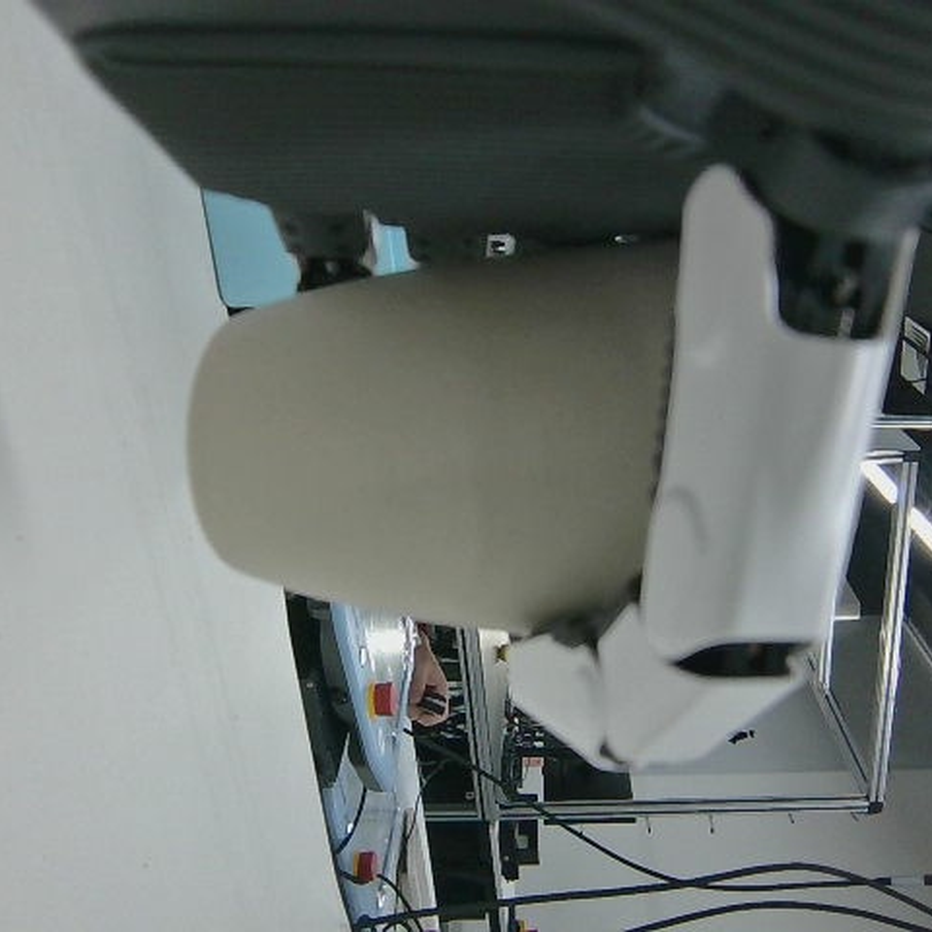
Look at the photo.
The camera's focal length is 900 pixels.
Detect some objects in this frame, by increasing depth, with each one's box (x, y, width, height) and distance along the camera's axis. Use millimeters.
1. red emergency stop button: [369, 682, 29, 34], 771 mm
2. red emergency stop button: [353, 850, 26, 33], 927 mm

